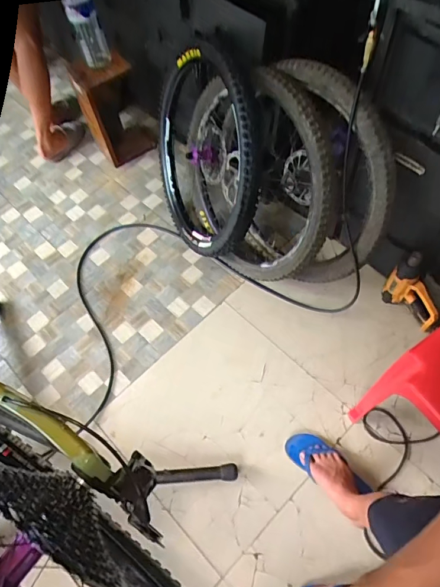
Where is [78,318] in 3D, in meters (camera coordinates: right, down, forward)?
(-0.517, 0.090, 1.525)

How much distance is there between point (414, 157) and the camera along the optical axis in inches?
41.90

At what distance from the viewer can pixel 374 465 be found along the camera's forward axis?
120.8 cm

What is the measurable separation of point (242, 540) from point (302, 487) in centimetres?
21.7

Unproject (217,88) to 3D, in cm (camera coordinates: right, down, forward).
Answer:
(-0.7, -65.7, 134.0)

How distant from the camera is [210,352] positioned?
1.44 m

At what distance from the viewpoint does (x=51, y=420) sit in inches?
16.90

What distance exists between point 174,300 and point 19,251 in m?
0.69

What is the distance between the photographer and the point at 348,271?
1293 millimetres

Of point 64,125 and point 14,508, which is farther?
point 64,125

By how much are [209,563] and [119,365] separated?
0.64 metres

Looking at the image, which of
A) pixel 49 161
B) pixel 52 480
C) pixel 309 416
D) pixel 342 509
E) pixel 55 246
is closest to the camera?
pixel 52 480

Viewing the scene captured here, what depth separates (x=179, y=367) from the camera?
4.669ft

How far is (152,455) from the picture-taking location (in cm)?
127.6

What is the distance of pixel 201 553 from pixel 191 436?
0.31m

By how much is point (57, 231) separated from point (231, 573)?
1.38 meters

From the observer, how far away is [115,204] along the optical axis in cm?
181.2

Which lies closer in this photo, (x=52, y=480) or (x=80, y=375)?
(x=52, y=480)

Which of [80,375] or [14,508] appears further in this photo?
[80,375]

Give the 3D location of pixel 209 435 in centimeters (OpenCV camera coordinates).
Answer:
(-3.2, 43.7, 128.5)

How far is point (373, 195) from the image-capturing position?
111.4 centimetres

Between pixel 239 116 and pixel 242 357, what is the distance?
0.76 metres

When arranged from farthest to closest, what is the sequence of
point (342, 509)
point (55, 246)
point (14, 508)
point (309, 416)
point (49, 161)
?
point (49, 161), point (55, 246), point (309, 416), point (342, 509), point (14, 508)
